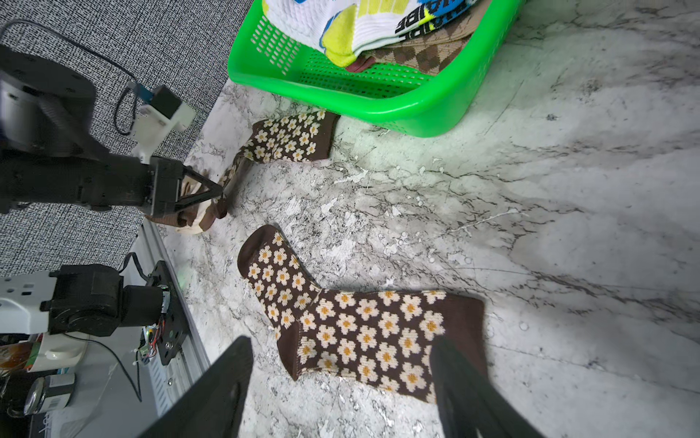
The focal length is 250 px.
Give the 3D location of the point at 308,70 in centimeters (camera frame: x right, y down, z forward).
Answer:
(-5.4, -22.3, 41.4)

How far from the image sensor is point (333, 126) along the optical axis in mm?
351

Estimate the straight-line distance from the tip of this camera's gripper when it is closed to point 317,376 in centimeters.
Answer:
19.5

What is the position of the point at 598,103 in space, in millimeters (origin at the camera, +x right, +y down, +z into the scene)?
(198, -78, 188)

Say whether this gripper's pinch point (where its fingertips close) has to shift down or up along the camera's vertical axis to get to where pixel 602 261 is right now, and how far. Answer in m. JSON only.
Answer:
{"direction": "up", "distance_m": 0.020}

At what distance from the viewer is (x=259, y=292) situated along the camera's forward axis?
33.0 centimetres

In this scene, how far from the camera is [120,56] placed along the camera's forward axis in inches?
20.68

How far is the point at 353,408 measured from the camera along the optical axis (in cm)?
22.5

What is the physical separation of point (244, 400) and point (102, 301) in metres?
0.421

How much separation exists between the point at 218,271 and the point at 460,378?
0.410 m

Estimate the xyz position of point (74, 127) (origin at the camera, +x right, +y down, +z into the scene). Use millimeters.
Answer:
(-228, -68, 209)

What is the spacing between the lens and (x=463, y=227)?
0.217 metres

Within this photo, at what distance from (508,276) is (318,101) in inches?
8.17

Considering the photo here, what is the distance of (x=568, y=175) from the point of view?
0.186 metres

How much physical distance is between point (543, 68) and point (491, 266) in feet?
0.560

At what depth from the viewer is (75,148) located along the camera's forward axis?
0.216 meters

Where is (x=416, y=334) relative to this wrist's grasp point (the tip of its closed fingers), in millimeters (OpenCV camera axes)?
(63, 45, 110)

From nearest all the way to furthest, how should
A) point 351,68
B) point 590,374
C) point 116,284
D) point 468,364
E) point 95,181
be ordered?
point 468,364, point 590,374, point 95,181, point 351,68, point 116,284

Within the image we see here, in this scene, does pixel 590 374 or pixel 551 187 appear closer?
pixel 590 374

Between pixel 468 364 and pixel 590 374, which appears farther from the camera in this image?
pixel 590 374

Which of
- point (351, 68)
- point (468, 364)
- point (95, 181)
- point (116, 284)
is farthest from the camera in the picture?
point (116, 284)

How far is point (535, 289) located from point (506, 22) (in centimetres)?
16.8

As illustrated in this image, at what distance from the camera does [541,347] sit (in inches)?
6.59

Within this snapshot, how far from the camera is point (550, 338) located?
6.56 inches

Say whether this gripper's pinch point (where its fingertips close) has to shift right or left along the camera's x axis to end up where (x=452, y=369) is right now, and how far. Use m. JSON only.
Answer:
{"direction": "right", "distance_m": 0.037}

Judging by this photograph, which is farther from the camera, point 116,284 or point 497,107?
point 116,284

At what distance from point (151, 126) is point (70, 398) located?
0.719 metres
